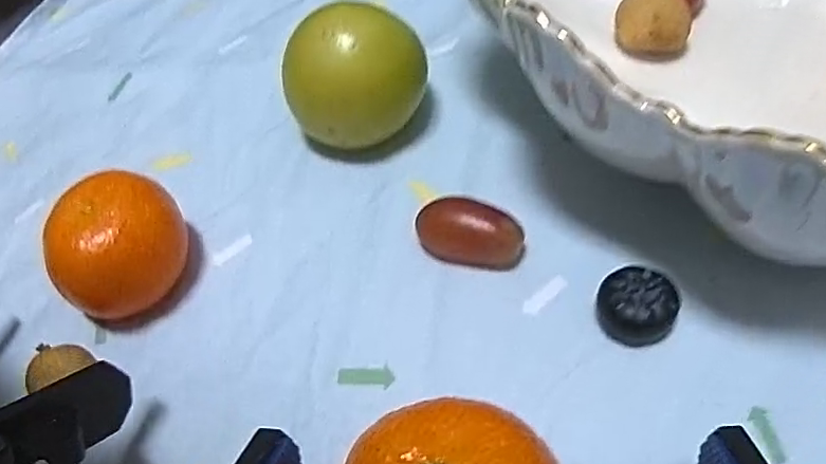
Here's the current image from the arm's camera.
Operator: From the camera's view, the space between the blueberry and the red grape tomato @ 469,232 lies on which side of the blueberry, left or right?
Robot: left
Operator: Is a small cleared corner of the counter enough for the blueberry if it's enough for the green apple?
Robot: yes
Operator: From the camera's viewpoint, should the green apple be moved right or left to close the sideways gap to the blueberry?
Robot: right
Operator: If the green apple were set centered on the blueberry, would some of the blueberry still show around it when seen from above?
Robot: no
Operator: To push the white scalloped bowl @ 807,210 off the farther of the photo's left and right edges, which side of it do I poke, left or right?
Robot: right
